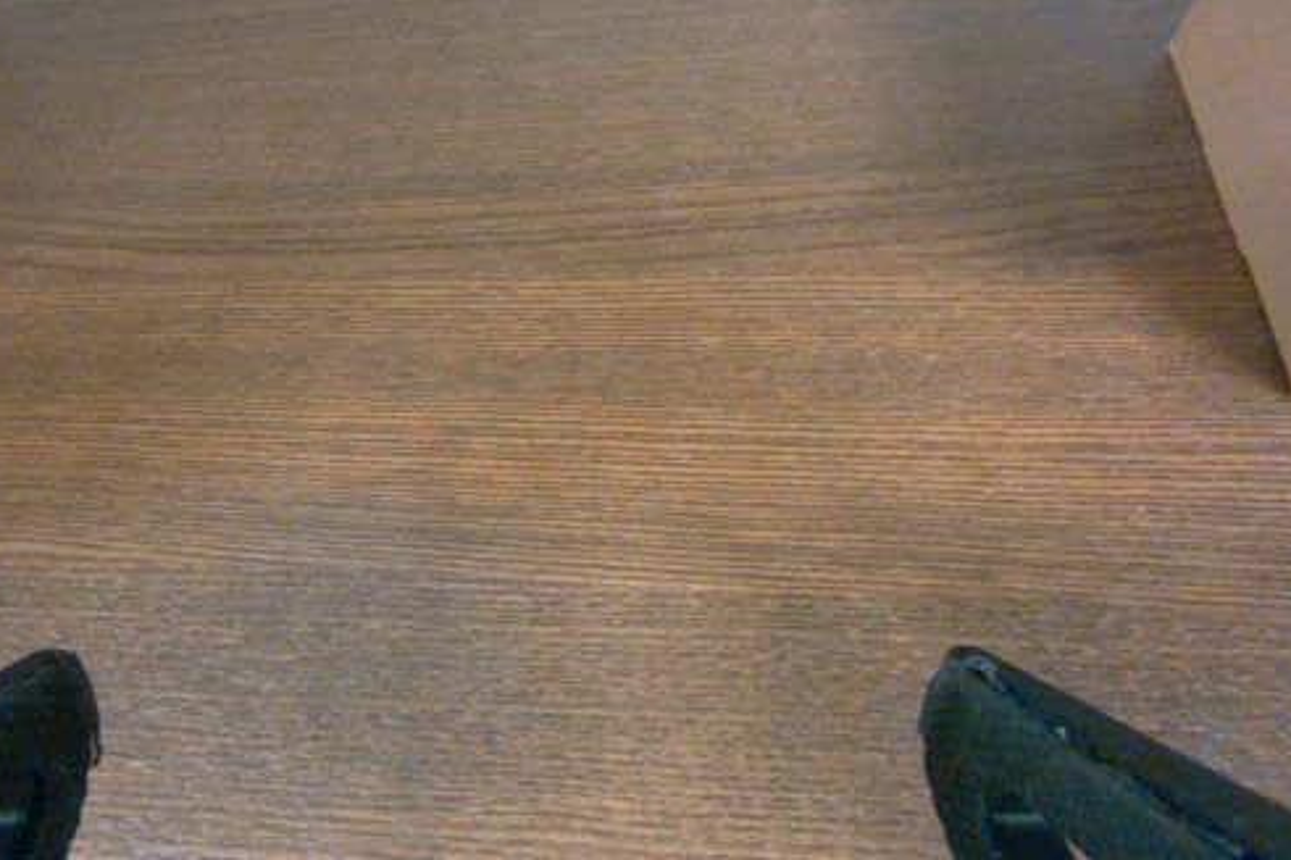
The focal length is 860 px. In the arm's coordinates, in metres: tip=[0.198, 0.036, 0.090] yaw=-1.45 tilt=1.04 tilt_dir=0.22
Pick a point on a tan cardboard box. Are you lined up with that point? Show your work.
Tan cardboard box: pixel (1268, 35)
Where the gripper would land if it went straight down: (591, 811)
Offset right in the image ~ 0.184 m
Offset up in the image ~ 0.173 m
Image right, in the arm's axes = (cos(yaw), sin(yaw)) = (cos(-1.45), sin(-1.45)) = (0.121, -0.993)
Image up, in the arm's axes = (-sin(yaw), cos(yaw)) = (0.993, 0.121)
Move = offset right * image right + offset up * image up = 0.184 * (0.121, -0.993) + 0.173 * (0.993, 0.121) = (0.194, -0.162) m
New position = tip + move = (0.198, 0.036) + (0.194, -0.162) = (0.392, -0.126) m
Distance to move = sqrt(0.194**2 + (-0.162)**2) = 0.253 m
Lined up (within 0.02 m)? 0.253 >= 0.02, so no
